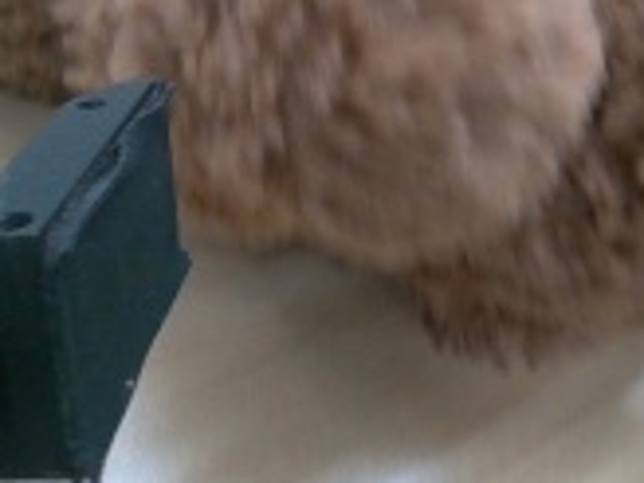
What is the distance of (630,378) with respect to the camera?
21.1cm

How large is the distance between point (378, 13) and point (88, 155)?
0.06 m

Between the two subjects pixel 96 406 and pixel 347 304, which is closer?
pixel 96 406

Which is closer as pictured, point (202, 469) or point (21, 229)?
point (21, 229)

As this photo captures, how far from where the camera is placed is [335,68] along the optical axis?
0.434 ft

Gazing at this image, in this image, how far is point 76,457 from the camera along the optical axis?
0.08 meters

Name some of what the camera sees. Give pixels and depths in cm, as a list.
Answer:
- bear (375, 53): 13.0 cm

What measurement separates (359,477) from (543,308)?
2.14 inches

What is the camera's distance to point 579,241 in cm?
16.2

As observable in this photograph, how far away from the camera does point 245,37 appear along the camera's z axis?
5.39 inches

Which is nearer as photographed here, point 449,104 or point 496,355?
point 449,104

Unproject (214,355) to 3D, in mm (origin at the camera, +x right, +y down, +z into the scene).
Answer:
(-24, 25, 199)

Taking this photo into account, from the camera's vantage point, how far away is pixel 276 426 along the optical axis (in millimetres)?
192

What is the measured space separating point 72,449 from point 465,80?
78 millimetres

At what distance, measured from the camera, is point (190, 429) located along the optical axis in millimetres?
189

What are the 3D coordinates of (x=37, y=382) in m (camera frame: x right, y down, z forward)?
(-0.025, 0.012, 0.080)

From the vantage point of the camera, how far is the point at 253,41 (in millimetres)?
137

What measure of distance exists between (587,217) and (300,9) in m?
0.07
